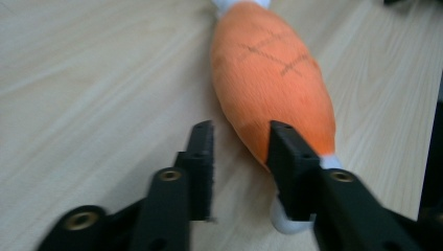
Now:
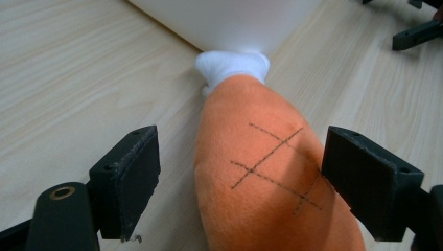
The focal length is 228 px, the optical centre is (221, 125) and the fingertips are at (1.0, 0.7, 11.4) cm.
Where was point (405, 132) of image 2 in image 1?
[386, 67]
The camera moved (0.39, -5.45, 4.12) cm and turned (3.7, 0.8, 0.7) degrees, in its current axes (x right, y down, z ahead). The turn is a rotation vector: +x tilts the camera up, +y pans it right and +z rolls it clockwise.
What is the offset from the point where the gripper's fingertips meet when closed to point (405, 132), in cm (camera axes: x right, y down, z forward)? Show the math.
Same point in image 1: (386, 67)
Lens distortion: small
With the camera's turn undone = (386, 67) rotated by (-3.7, -0.8, -0.7) degrees = (378, 81)
Parallax in y = 81 - 132 = -51 px
Pixels from centre = 81 - 125 = -44 px
Depth = (focal length * move down - pixels from centre * move ahead) / parallax = (228 * (-5.45) - (-44) * 4.12) / (-51) = (-1242.6 - (-181.28)) / (-51) = -1061.32 / (-51) = 20.8 cm
Right of the camera ~ 17.0 cm
Down from the camera ~ 0.6 cm
From the fingertips = (right, down, depth) - fingertips = (17.0, 0.6, 20.8) - (1.0, 0.7, 11.4) = (16.0, -0.1, 9.4) cm
Between the fingers? no
